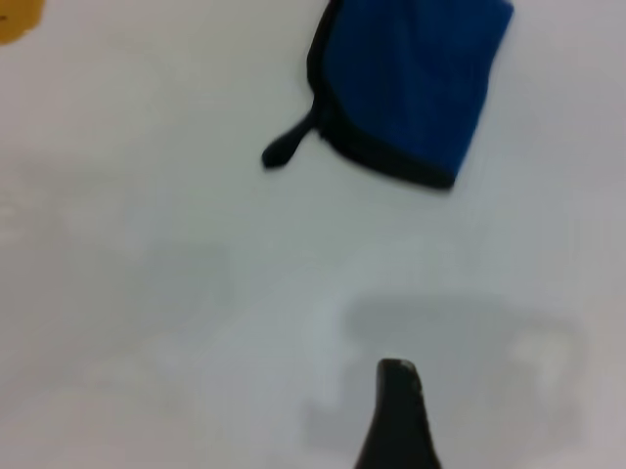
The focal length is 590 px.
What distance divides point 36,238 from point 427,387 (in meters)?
0.253

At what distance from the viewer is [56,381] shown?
0.356 meters

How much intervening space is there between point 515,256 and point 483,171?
55 mm

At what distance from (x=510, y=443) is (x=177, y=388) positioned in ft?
0.640

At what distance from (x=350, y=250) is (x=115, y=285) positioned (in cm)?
14.4

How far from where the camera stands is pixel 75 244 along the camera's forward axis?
14.44 inches

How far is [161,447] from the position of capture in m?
0.350

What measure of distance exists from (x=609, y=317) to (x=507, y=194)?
0.302 ft

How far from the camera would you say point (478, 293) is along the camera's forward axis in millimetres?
354

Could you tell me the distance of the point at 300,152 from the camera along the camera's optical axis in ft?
1.210

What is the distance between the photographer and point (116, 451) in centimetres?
35.0

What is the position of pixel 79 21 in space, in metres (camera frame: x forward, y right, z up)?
(0.386, -0.146, 0.141)

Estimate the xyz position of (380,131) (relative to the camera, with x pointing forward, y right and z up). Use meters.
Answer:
(0.358, 0.044, 0.065)

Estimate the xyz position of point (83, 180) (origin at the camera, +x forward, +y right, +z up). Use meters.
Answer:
(0.372, -0.139, 0.037)

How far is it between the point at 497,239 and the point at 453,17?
139mm

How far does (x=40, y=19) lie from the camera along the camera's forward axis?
1.266 ft

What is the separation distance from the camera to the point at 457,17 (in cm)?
36.7

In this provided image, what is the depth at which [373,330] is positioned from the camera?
0.354m
